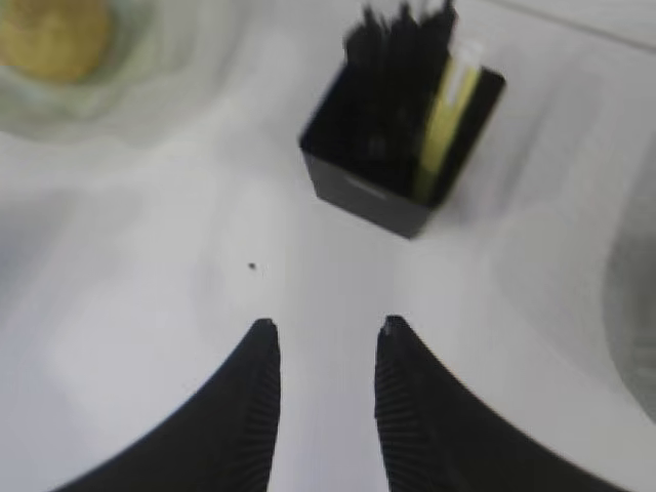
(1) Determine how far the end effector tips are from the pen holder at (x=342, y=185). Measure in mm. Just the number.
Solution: 149
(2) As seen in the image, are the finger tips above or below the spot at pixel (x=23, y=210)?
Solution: below
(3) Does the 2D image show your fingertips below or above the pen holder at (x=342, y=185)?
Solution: below
